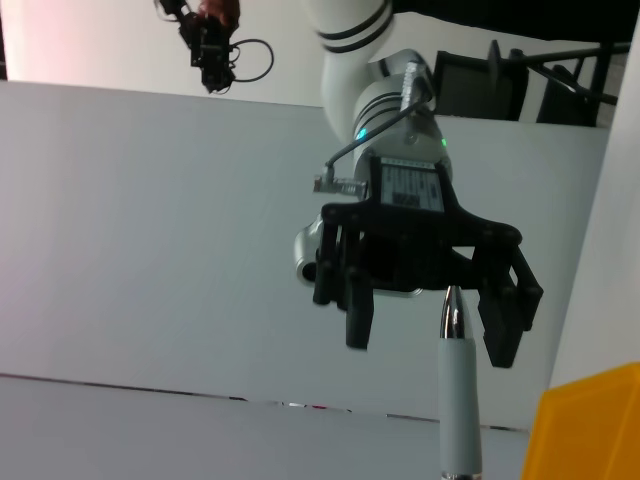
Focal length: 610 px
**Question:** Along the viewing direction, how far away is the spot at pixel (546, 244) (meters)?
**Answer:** 0.755 meters

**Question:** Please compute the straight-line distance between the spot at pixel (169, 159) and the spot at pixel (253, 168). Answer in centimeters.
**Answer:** 10.9 centimeters

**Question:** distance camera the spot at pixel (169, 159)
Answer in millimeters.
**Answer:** 778 millimeters

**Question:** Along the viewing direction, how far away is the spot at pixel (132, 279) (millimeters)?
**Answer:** 816 millimeters

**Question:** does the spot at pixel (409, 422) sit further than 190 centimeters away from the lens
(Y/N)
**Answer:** N

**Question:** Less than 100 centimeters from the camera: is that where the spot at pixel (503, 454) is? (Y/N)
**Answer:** Y

